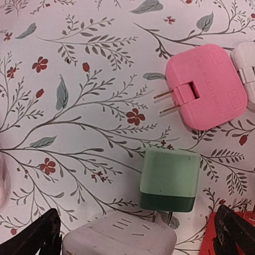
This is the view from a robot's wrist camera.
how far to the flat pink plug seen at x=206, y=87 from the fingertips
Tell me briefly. About 10.6 centimeters from the flat pink plug seen at x=206, y=87.
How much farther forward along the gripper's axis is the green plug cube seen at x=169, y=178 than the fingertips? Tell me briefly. About 3.1 centimeters, forward only.
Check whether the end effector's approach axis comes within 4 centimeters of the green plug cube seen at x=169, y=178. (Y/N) Y
